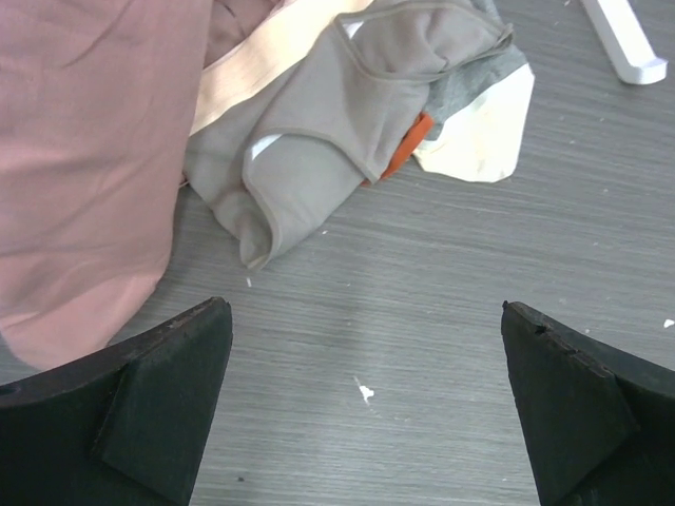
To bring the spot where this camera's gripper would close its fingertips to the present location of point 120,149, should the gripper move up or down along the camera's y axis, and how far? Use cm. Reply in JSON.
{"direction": "up", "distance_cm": 6.3}

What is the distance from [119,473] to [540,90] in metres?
0.435

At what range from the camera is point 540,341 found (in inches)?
4.31

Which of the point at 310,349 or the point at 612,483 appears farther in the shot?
the point at 310,349

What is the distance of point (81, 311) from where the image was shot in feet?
0.931

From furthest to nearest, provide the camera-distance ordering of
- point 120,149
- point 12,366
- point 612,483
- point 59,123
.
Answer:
point 12,366
point 120,149
point 59,123
point 612,483

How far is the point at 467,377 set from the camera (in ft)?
1.159

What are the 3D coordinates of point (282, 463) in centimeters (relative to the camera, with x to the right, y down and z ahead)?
(-3.9, 15.2, 33.0)

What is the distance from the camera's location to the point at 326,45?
1.110 ft

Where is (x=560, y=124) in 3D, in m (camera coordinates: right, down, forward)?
(0.204, -0.117, 0.400)

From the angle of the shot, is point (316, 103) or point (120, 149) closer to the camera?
point (120, 149)

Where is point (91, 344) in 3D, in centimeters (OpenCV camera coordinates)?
(-15.4, 5.7, 29.7)

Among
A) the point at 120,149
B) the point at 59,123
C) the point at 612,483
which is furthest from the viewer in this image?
the point at 120,149

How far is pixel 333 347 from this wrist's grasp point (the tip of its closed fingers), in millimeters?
206

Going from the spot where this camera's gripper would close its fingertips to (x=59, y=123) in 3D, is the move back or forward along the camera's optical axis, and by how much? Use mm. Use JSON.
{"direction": "forward", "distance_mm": 24}

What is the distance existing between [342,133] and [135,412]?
0.282 m

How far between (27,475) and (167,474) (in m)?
0.044

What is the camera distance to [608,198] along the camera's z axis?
1.287ft

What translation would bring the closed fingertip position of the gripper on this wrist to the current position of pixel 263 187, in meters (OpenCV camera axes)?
(-0.062, -0.066, 0.185)

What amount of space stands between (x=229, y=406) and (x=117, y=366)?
0.856ft

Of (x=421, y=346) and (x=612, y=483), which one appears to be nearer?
(x=612, y=483)

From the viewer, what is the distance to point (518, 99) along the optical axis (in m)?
0.382

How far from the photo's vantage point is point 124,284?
299 millimetres

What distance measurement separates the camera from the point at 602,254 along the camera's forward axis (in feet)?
1.255

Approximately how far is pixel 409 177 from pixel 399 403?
0.181 metres

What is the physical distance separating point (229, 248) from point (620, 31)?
1.325ft

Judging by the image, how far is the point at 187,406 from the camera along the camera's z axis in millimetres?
116
